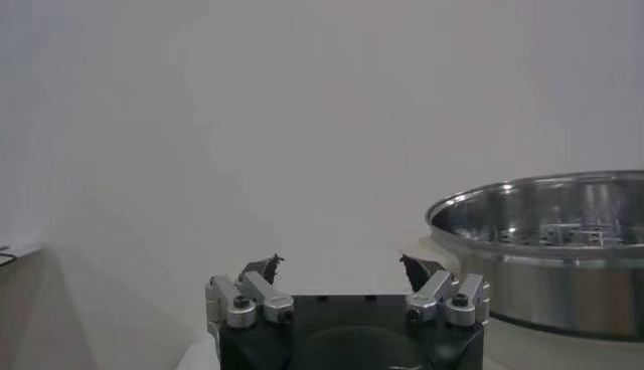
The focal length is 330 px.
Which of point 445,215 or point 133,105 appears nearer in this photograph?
point 445,215

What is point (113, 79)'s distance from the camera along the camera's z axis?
58.6 cm

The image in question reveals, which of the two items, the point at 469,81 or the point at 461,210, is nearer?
the point at 461,210

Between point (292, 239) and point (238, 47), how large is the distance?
1.217ft

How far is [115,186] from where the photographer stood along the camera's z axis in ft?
2.015

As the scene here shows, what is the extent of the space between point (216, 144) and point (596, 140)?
747mm

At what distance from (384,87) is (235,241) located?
0.410 metres

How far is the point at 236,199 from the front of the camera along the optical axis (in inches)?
25.00

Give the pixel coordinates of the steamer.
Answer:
[564, 241]

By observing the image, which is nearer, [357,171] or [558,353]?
[558,353]

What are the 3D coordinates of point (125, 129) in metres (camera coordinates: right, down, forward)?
(-0.362, -0.104, 0.600)

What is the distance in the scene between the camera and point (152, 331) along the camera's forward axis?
2.178 ft

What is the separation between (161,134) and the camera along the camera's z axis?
1.989 feet

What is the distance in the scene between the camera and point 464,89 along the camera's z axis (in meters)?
0.627

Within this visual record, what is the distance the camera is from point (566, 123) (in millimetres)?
648

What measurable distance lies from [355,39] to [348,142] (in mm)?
186

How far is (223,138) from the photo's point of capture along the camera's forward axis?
0.615 meters

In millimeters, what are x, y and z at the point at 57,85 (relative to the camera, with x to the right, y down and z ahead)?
(-471, -178, 580)
